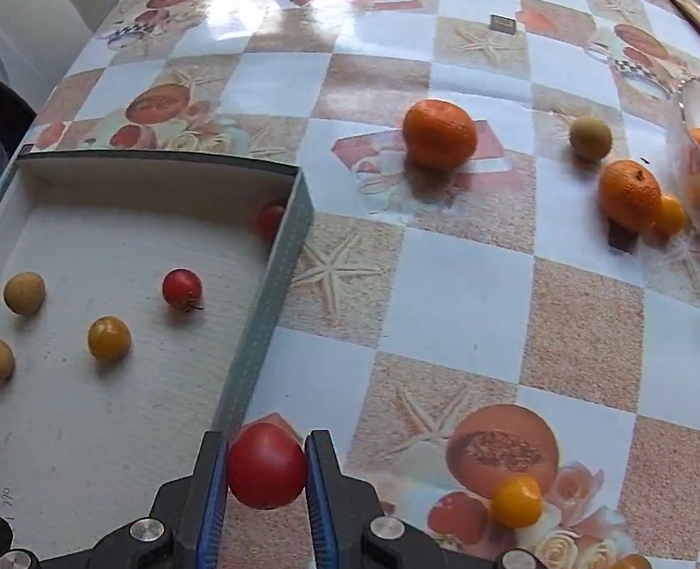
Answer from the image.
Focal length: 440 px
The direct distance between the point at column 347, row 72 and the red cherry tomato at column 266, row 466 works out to 0.245 metres.
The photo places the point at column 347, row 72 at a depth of 0.263 metres.
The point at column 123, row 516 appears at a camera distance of 0.166 metres.
